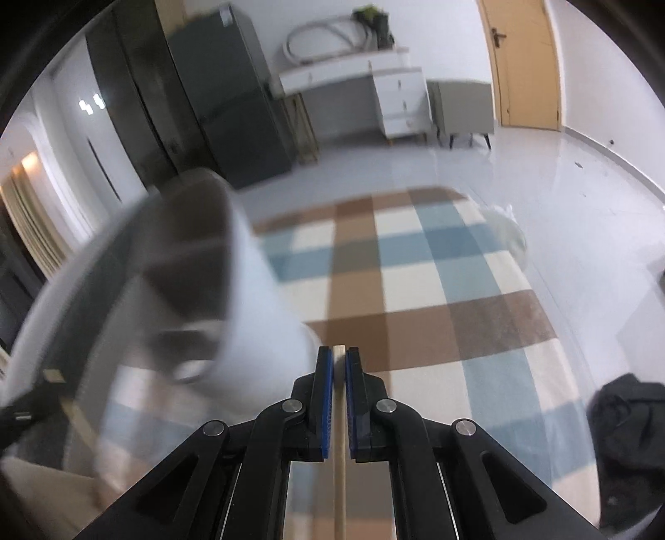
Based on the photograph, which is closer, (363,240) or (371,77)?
(363,240)

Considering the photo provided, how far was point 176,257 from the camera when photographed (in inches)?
5.77

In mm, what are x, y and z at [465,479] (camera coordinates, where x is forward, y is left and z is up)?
(45, -32, -48)

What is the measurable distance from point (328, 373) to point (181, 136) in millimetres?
2087

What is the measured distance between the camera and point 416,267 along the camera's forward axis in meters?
0.283

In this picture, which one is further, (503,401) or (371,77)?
(371,77)

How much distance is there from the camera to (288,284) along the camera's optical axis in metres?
0.318

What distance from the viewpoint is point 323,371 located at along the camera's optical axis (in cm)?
10.0

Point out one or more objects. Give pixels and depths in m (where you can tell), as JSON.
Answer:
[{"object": "dark garment", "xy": [632, 436]}, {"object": "holder", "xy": [249, 312], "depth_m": 0.133}]

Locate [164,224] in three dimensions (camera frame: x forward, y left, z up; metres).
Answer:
(0.161, 0.137, 0.050)

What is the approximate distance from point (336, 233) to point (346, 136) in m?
1.978

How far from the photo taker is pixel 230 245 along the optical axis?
0.425 feet

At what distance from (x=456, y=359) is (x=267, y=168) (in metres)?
1.774

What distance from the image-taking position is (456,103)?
1128 millimetres

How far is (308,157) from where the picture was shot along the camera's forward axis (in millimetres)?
1788

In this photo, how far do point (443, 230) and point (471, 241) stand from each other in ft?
0.139

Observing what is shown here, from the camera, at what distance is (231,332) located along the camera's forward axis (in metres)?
0.123

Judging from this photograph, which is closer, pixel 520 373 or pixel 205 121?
pixel 520 373
